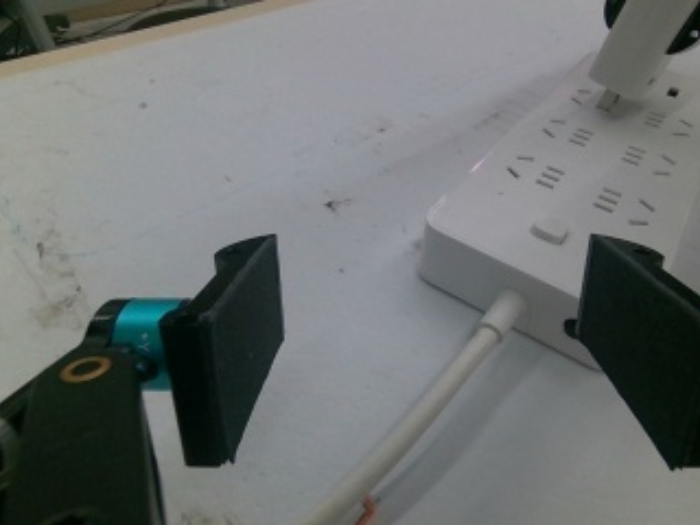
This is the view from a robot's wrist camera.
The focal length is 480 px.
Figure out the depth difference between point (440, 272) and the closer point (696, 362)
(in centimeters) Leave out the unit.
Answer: 11.7
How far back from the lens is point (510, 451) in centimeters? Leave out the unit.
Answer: 14.7
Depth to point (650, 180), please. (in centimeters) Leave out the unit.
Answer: 19.7
